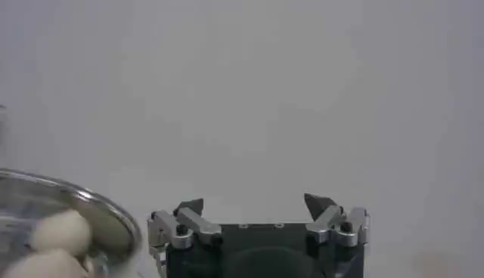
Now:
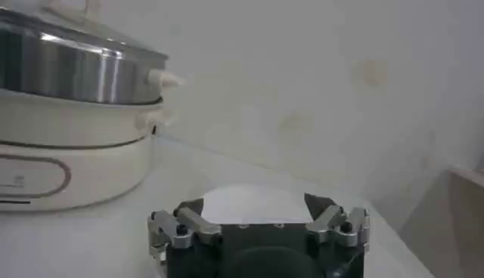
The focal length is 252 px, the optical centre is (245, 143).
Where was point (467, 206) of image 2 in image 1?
out of view
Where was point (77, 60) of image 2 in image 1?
out of view
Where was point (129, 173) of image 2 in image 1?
out of view
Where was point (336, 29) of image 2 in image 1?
[357, 182]
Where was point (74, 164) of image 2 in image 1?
out of view
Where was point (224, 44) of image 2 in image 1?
[222, 186]
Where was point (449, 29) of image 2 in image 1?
out of view
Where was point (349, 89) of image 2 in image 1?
[380, 260]
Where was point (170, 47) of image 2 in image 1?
[164, 182]
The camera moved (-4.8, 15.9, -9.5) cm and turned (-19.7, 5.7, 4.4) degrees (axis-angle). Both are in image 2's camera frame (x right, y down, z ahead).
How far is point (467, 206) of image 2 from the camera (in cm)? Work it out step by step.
Same point in image 1: out of view, so can't triangulate
Estimated depth ≈ 63.5 cm
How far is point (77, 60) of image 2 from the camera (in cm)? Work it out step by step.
Same point in image 1: out of view, so can't triangulate
Estimated depth ≈ 26.5 cm
